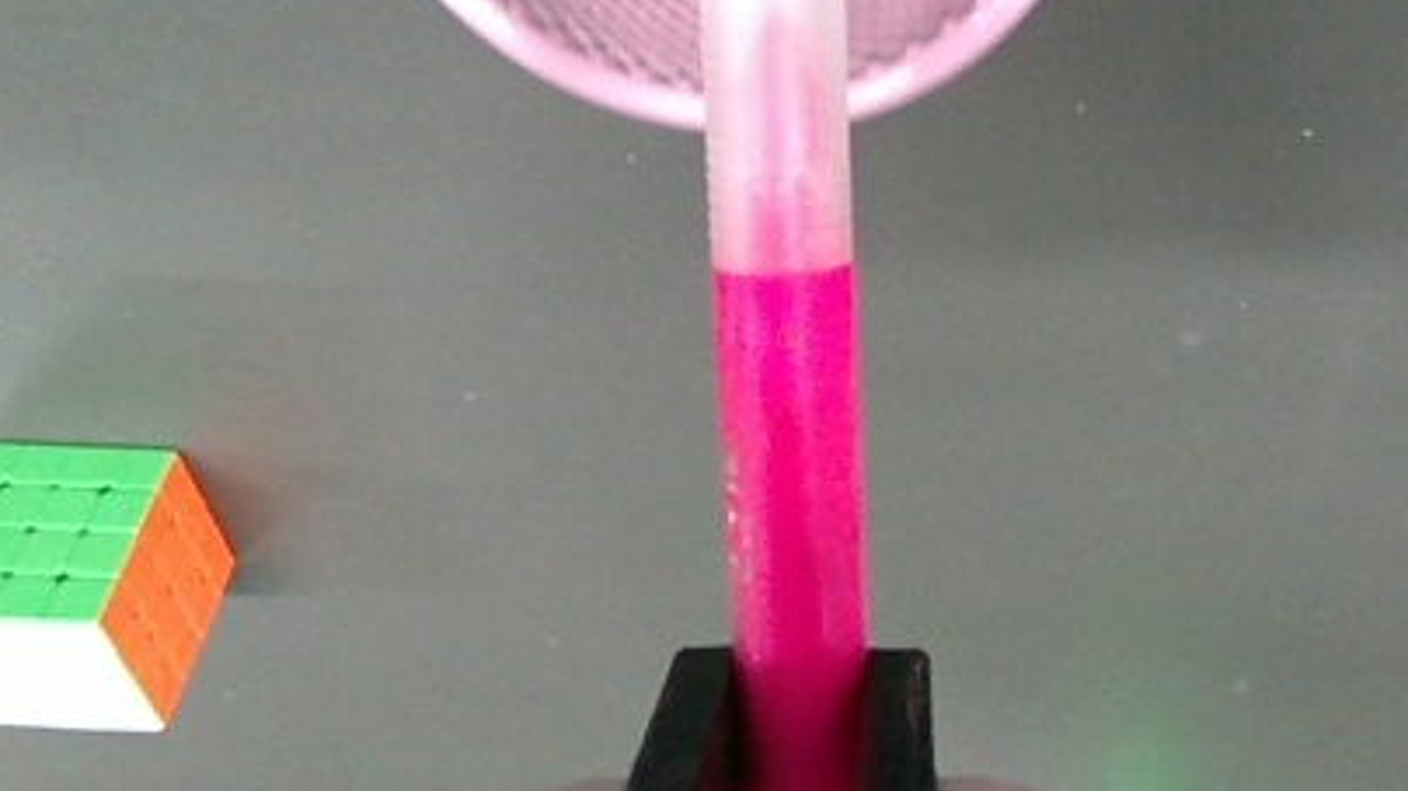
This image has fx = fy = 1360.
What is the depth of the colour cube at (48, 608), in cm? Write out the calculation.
Actual size ≈ 8.0 cm
Edges: (43, 727), (57, 448)
Size in pixels = sqrt((57 - 43)^2 + (727 - 448)^2) = 279 px
Distance = focal length * actual size / size in pixels = 1360 * 8.0 / 279 = 39.0 cm
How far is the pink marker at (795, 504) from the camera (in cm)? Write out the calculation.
Actual size ≈ 1.4 cm
Edges: (725, 507), (861, 502)
Size in pixels = sqrt((861 - 725)^2 + (507 - 502)^2) = 136 px
Distance = focal length * actual size / size in pixels = 1360 * 1.4 / 136 = 14.0 cm
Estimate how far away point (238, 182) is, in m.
0.320
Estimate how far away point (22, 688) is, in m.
0.375
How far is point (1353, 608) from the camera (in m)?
0.439
